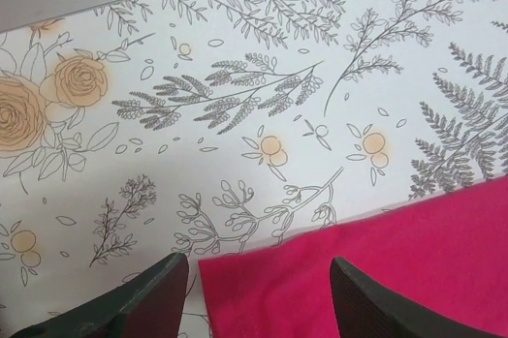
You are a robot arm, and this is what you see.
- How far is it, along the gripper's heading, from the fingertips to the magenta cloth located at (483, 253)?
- Looks like 1.7 inches.
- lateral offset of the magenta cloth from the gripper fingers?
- For the magenta cloth: 5.1 inches right.
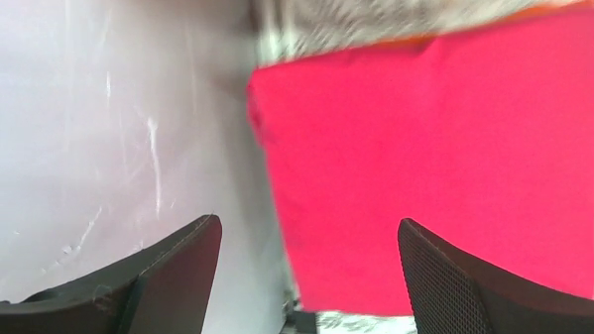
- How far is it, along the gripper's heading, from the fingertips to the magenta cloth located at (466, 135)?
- Looks like 4.6 inches.
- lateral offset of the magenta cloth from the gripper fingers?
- For the magenta cloth: 4.4 inches right.
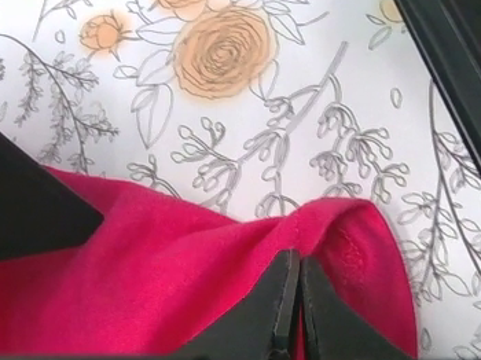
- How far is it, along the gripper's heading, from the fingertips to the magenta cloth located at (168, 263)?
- Looks like 0.4 inches.
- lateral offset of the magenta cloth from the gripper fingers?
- For the magenta cloth: 1.6 inches left.
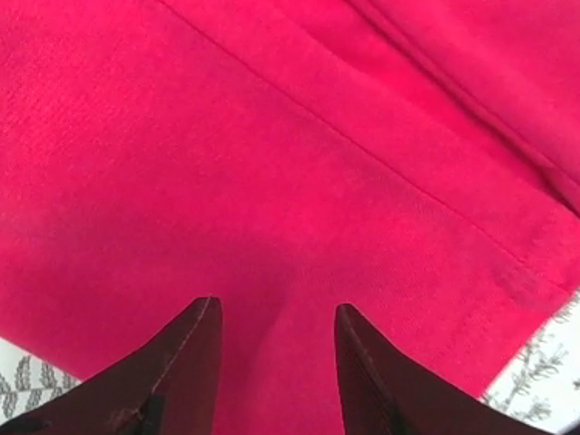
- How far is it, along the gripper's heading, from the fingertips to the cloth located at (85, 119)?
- Looks like 1.6 inches.
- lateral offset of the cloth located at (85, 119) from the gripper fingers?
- For the cloth located at (85, 119): 1.9 inches left.
